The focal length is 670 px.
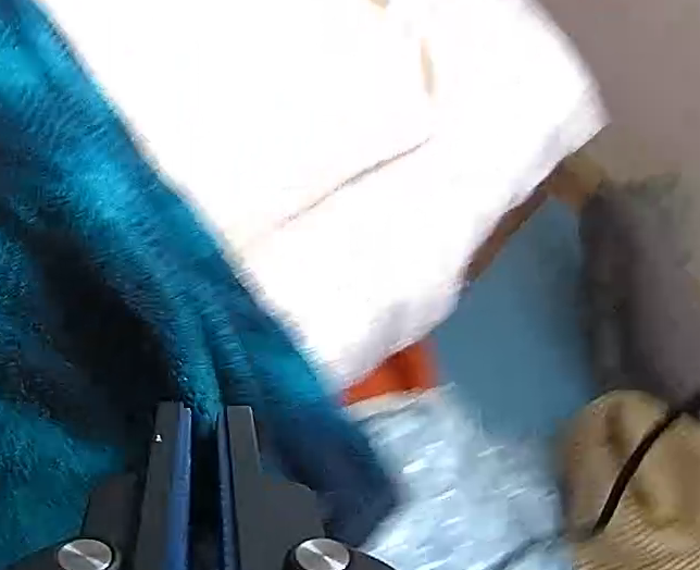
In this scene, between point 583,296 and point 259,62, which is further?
point 583,296

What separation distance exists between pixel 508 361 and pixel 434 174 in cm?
42.5

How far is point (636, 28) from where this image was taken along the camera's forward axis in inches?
33.48

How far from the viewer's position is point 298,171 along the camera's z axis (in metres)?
0.235

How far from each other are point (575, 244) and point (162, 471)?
825 millimetres

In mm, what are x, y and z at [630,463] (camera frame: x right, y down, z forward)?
(290, 176, 615)

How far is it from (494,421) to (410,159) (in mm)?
399

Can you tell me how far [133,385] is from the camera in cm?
12.1

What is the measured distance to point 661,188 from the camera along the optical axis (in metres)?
0.739

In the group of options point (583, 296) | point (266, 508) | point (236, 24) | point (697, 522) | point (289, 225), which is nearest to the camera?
point (266, 508)

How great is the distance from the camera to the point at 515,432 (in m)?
0.627

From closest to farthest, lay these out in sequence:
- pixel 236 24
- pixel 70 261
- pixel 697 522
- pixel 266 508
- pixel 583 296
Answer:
pixel 266 508 → pixel 70 261 → pixel 236 24 → pixel 697 522 → pixel 583 296

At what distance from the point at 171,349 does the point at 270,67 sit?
0.178 metres

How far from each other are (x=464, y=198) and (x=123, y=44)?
15.6 cm

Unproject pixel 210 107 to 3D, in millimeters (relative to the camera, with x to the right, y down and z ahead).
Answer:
(-49, -65, 233)

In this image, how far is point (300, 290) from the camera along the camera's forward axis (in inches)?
7.96

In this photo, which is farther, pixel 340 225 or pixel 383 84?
pixel 383 84

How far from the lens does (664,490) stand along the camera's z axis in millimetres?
619

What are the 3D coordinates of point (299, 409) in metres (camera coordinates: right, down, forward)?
(-0.010, 0.025, 0.136)

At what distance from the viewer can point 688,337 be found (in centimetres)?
69.7

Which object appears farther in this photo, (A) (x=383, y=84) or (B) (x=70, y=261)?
(A) (x=383, y=84)

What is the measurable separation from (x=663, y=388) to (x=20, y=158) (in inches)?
28.43

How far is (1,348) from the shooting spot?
0.368 feet
